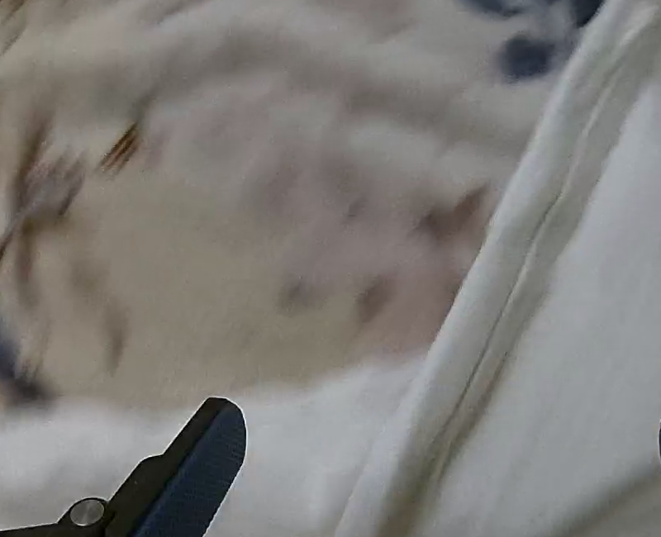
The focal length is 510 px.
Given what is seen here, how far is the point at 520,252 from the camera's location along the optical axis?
7.17 inches

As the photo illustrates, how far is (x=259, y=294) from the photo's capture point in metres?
0.20

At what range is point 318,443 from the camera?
0.19 meters

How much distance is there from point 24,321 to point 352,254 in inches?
6.11

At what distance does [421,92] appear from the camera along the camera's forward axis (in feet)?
0.64

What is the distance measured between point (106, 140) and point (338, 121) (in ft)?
0.33

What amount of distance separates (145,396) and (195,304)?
0.146 feet

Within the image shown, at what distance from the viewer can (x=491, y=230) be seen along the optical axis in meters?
0.18

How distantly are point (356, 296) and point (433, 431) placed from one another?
2.32 inches

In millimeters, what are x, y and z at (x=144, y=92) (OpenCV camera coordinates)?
(-83, -73, 199)

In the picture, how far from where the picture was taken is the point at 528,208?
0.598ft

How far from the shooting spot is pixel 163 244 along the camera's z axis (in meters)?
0.20

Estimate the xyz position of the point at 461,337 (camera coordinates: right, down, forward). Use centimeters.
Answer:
(4.8, 2.6, 18.1)

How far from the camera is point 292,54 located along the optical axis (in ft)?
0.65
